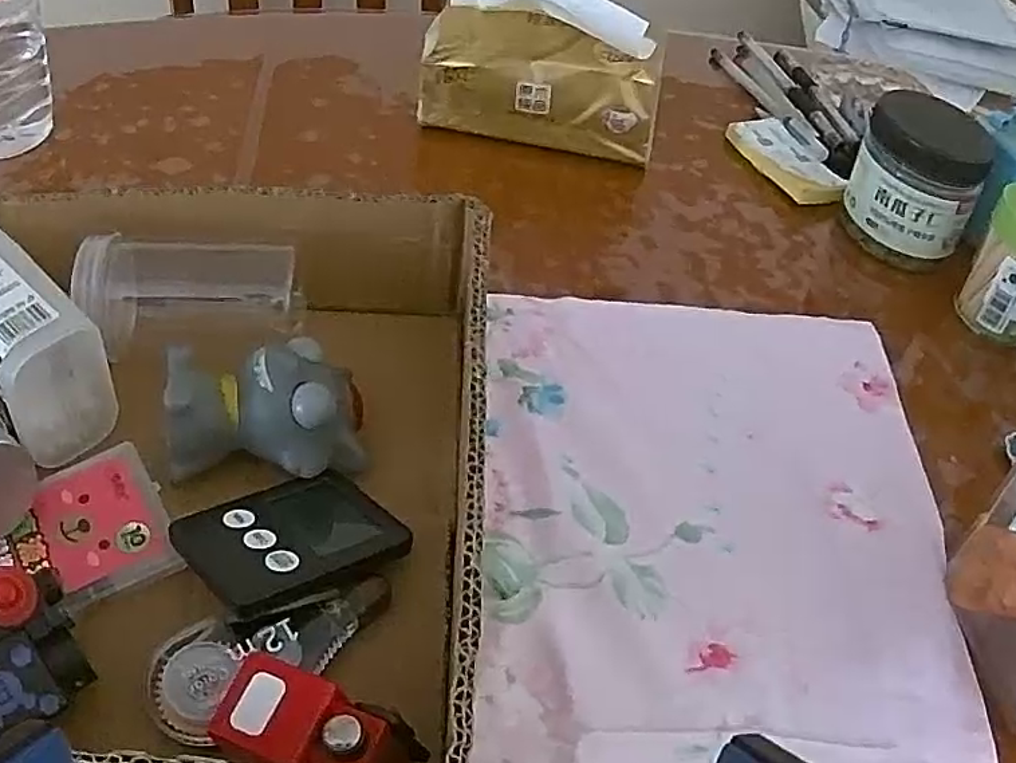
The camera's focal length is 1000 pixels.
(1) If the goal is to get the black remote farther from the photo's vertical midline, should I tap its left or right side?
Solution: right
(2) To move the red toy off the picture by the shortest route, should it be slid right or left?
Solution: left
